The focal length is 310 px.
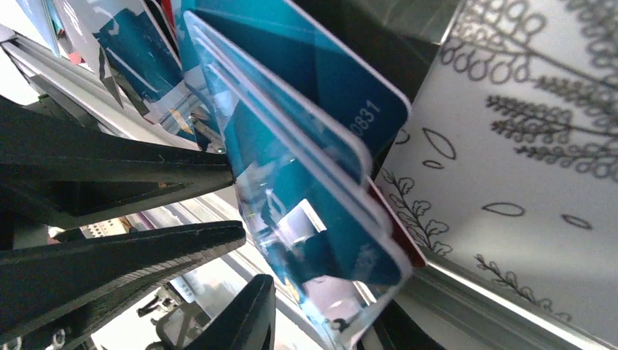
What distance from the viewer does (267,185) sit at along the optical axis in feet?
0.233

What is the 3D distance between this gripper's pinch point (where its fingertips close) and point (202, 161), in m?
0.054

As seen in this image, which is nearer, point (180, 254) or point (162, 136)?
point (180, 254)

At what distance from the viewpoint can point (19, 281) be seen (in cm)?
6.6

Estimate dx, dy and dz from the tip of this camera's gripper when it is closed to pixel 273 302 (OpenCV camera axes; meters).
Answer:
(-0.013, 0.004, 0.000)

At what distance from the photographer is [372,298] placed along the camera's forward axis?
0.219ft

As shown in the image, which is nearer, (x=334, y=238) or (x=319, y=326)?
(x=334, y=238)

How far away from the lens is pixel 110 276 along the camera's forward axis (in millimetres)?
75

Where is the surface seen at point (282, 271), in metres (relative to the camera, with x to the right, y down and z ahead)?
(-0.008, 0.026, 0.088)

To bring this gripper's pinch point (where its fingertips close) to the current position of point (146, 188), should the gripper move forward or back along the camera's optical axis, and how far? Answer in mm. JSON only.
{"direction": "forward", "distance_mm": 18}

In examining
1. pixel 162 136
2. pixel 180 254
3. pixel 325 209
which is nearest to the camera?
pixel 325 209

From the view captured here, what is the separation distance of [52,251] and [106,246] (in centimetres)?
1.0

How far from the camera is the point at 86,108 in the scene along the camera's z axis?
264mm

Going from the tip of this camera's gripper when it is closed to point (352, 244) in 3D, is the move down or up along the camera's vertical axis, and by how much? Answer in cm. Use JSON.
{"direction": "up", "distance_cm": 2.1}

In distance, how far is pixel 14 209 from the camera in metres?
0.102

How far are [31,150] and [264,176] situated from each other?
58 millimetres

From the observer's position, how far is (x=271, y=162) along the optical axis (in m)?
0.066

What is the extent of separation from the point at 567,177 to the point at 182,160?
0.304ft

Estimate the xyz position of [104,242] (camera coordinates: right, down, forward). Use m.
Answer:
(-0.051, 0.016, 0.077)

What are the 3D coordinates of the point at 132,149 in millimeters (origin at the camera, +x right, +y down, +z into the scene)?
(-51, -8, 89)

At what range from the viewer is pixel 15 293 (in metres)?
0.065

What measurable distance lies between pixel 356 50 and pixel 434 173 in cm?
2.5

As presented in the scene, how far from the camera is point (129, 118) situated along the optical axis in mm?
212

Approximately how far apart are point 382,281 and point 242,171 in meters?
0.040

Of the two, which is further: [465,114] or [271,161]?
[271,161]

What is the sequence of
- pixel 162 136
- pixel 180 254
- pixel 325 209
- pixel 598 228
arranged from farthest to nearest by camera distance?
pixel 162 136
pixel 180 254
pixel 325 209
pixel 598 228
